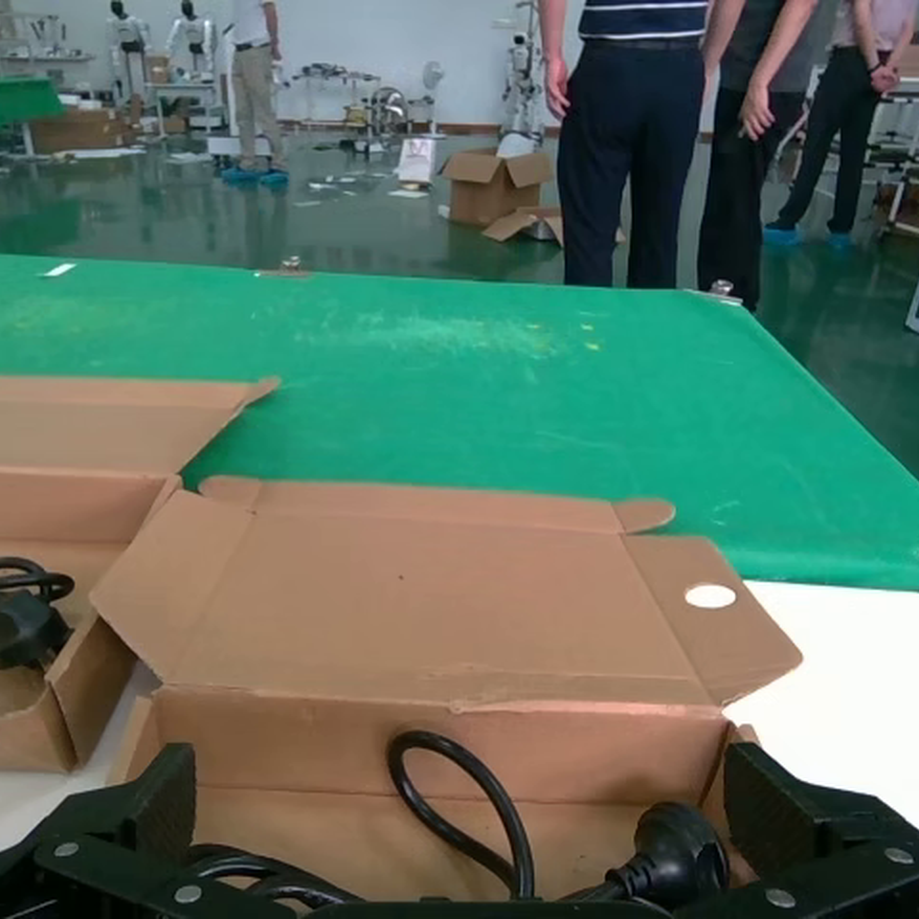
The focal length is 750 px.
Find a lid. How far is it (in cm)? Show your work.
Pixel: (278, 588)
Edge pixels: (105, 578), (766, 614)
Size in the image = √((766 - 105)² + (614 - 578)²) = 662 px
Actual size ≈ 31.7 cm
Distance = focal length × actual size / size in the image = 750 × 31.7 / 662 = 35.9 cm
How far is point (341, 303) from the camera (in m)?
0.868
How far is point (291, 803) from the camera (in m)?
0.321
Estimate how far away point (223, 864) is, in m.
0.237
